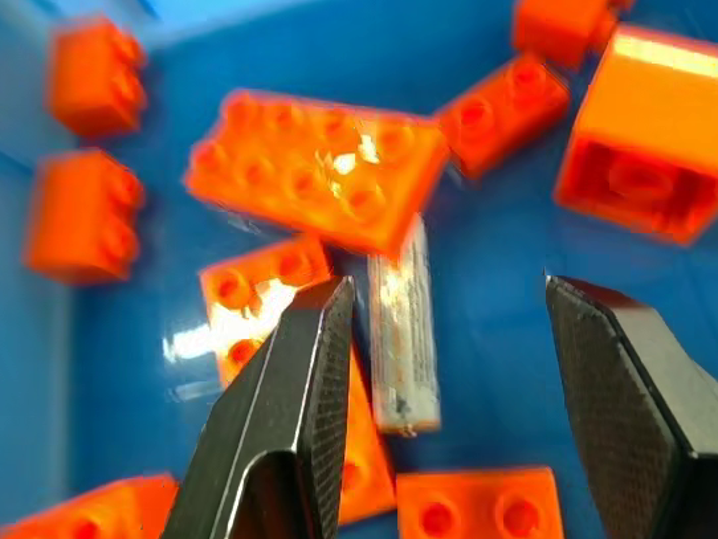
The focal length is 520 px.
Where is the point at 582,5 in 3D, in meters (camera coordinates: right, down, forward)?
(0.057, -0.067, 0.129)

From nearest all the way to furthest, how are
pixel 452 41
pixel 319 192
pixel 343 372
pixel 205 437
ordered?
pixel 205 437, pixel 343 372, pixel 319 192, pixel 452 41

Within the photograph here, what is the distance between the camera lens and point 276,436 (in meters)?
0.06

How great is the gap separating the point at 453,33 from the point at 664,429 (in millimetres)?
128

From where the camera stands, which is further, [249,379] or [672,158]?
[672,158]

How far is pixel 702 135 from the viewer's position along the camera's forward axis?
0.333ft

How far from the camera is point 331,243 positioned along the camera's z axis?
0.14m

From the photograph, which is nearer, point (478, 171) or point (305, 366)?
point (305, 366)

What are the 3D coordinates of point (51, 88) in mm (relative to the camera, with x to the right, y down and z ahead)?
(-95, -56, 160)

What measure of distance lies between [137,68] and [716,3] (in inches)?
6.86

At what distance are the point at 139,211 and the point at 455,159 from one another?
0.304ft

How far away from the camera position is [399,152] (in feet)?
0.39

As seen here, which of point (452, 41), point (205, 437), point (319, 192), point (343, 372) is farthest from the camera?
point (452, 41)

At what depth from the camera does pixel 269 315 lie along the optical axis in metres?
0.13

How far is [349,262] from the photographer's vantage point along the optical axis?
0.14 m

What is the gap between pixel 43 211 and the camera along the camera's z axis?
14.4cm

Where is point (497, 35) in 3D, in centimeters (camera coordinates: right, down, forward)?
(4.1, -6.9, 15.0)

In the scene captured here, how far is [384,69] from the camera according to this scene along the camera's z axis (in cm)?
15.4

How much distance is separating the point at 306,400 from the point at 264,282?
2.74 inches

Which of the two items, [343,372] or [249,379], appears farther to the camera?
[343,372]

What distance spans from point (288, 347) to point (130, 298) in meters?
0.09

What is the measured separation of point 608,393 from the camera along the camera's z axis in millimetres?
75

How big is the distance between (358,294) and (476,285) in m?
0.03
